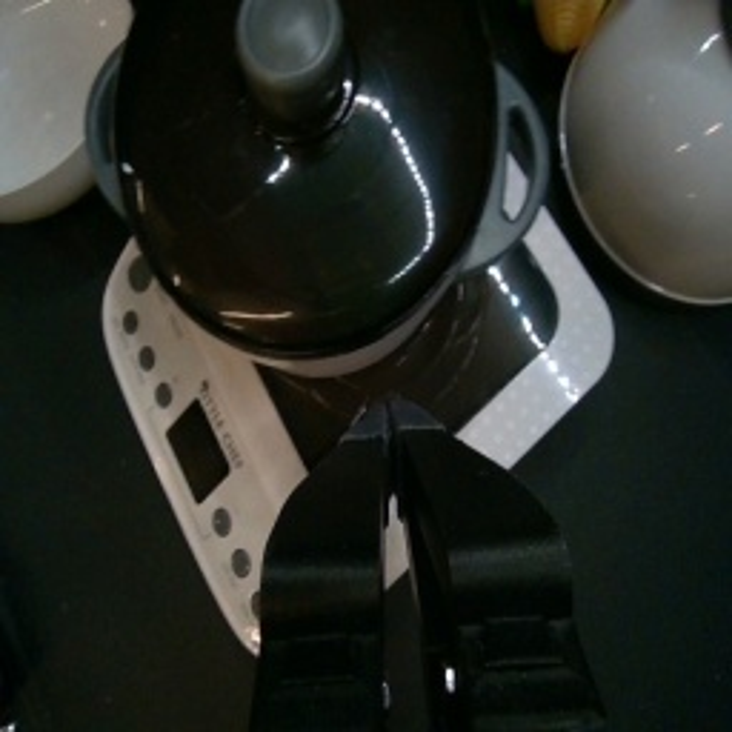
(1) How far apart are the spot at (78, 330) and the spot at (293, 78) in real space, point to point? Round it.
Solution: 18 cm.
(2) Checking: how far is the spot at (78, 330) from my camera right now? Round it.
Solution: 21 cm.
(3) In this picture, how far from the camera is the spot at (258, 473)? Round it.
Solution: 17 cm.
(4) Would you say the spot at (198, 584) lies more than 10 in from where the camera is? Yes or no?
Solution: No.
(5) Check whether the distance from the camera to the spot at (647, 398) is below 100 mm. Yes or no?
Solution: No.
